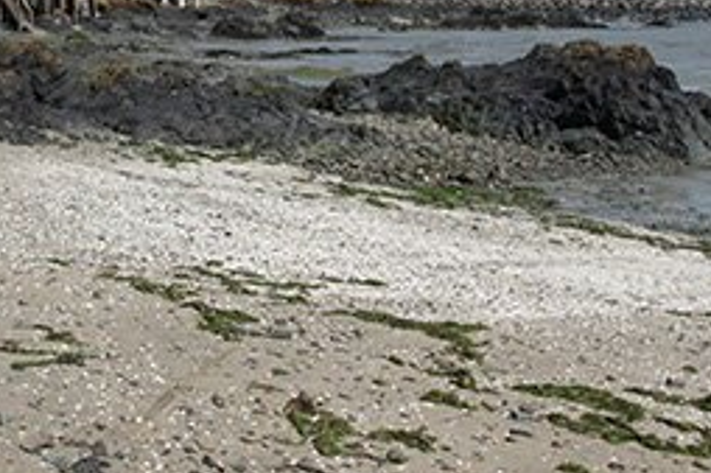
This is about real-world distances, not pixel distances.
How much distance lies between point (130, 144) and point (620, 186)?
769 cm

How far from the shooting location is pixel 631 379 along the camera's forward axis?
1120 cm

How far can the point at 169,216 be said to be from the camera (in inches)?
625

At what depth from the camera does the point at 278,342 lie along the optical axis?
35.8 ft

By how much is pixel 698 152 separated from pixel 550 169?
360 centimetres

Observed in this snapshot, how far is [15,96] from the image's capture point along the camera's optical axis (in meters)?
23.7

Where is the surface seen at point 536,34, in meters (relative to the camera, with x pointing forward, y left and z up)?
(71.63, -8.70, 9.77)

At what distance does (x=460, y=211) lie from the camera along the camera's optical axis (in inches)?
745

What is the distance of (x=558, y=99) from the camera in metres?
28.0

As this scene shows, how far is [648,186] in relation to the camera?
78.0 ft

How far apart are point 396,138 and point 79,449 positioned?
17221 millimetres

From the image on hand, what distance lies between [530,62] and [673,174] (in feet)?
20.2

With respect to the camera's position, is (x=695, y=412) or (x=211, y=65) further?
(x=211, y=65)

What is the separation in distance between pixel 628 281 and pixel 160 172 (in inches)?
275

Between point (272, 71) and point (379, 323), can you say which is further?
point (272, 71)

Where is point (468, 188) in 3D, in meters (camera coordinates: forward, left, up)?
(21.49, -1.62, 0.70)

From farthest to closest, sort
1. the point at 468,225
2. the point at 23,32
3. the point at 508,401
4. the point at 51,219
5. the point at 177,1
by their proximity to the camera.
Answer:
the point at 177,1, the point at 23,32, the point at 468,225, the point at 51,219, the point at 508,401

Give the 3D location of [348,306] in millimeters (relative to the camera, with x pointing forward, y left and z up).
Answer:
(12551, 66, -588)

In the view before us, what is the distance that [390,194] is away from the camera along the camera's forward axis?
1978 cm

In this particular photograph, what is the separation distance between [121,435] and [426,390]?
2474mm

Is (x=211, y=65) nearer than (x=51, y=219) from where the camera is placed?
No

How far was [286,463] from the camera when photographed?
329 inches

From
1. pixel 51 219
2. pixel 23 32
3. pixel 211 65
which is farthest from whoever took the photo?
pixel 23 32
